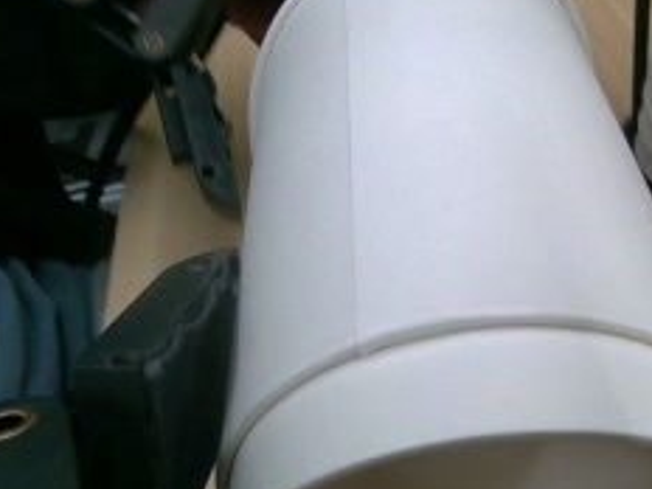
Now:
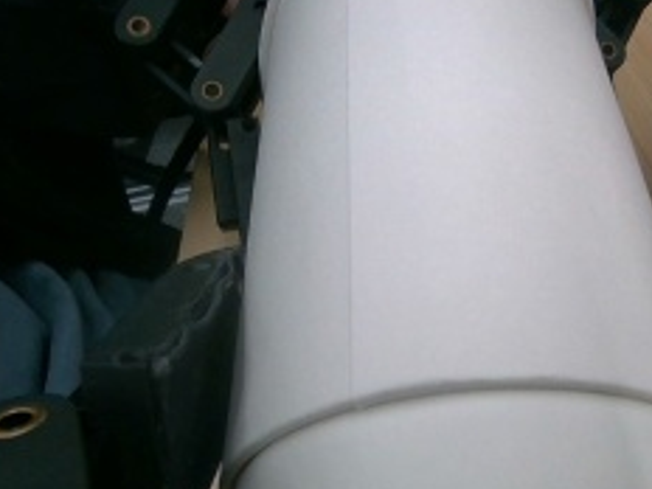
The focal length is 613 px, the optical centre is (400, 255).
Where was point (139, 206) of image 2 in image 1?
[75, 194]
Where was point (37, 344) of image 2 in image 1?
out of view
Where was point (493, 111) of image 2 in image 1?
[371, 62]
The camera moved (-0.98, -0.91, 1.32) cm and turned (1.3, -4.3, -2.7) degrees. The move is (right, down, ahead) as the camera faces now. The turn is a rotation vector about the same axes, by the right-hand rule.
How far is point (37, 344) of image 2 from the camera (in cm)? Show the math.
In image 1: out of view, so can't triangulate
Depth by eye ≈ 27.2 cm
